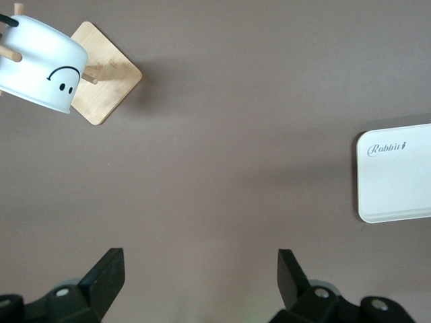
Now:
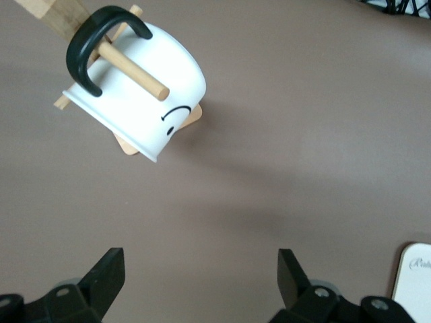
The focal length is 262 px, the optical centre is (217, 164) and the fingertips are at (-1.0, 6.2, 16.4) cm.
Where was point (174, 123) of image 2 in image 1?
[64, 80]
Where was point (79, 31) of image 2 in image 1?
out of view
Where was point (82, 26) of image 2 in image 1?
out of view
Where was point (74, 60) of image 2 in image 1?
out of view
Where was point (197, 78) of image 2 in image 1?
[64, 43]
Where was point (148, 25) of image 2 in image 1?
[15, 15]
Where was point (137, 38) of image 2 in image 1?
[11, 27]
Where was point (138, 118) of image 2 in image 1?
[28, 82]
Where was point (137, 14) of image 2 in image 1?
[19, 9]
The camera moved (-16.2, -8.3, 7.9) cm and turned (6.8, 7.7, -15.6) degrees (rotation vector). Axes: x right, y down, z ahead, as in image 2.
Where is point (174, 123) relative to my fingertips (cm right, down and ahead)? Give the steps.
Match in image 1: (64, 80)
Lens distortion: small
With the camera's turn undone = (64, 80) rotated by (-6.8, -7.7, 15.6) degrees = (47, 63)
Disparity in x = 47 - 174 = -127 px
Pixels from centre = 47 - 217 = -170 px
Depth = (focal length * move right - pixels from centre * move ahead) / disparity = (262 * (-16.2) - (-170) * 7.9) / (-127) = (-4244.4 - (-1343)) / (-127) = -2901.4 / (-127) = 22.8 cm
Right of the camera = (x - centre x) * depth / focal length = (174 - 217) * 22.8 / 262 = -3.7 cm
Down from the camera = (y - centre y) * depth / focal length = (123 - 164) * 22.8 / 262 = -3.6 cm
Offset = (right, down, depth) - fingertips = (-3.7, -3.6, 22.8) - (-1.0, 6.2, 16.4) = (-2.7, -9.8, 6.4) cm
Between the fingers? no
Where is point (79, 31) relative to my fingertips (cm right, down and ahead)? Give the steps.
Match in image 1: out of view, so can't triangulate
Depth by eye ≈ 16.2 cm
Right of the camera ≈ -8.7 cm
Down from the camera ≈ -8.3 cm
Offset = (right, down, depth) - fingertips = (-8.7, -8.3, 16.2) - (-1.0, 6.2, 16.4) = (-7.7, -14.5, -0.2) cm
Between the fingers? no
